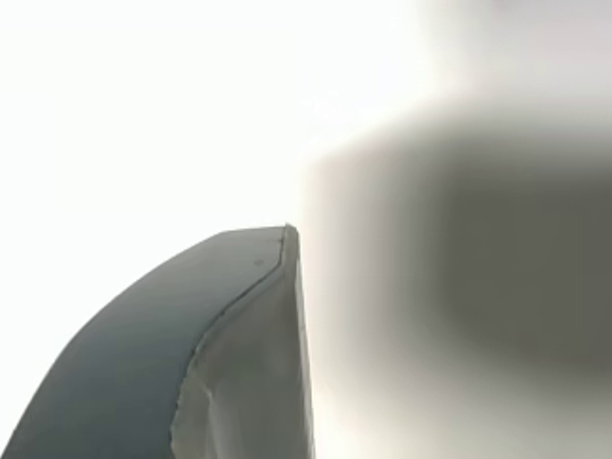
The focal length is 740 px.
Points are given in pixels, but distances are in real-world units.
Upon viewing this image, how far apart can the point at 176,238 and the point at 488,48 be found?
0.111 m

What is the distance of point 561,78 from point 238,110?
9.1 cm

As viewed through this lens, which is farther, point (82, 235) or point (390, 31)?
point (82, 235)

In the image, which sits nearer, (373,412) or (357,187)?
(357,187)

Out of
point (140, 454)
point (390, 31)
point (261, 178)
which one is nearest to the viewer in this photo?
point (140, 454)

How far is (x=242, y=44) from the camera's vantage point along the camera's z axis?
0.215 meters

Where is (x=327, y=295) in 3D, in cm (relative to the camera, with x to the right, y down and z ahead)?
(0.7, 2.2, 24.4)

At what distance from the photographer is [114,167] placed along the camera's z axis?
235 mm

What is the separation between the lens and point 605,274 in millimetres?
228

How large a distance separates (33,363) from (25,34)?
0.392ft

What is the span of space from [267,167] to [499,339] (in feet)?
0.310

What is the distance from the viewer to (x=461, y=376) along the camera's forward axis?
0.250 m

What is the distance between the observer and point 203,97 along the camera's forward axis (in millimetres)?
223

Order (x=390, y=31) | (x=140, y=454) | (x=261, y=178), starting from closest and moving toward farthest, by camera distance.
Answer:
1. (x=140, y=454)
2. (x=390, y=31)
3. (x=261, y=178)

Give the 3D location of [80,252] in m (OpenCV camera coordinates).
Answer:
(-0.077, 0.008, 0.249)

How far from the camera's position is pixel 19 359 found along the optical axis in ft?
0.888

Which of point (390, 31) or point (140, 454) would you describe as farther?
point (390, 31)

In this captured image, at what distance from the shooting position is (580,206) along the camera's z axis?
221 millimetres

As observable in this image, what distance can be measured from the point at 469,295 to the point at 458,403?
43mm

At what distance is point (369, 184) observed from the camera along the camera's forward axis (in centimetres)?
22.7

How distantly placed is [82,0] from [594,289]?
6.93 inches

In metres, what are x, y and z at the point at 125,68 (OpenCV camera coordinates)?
(-0.053, -0.047, 0.222)

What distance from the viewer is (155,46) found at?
219 mm
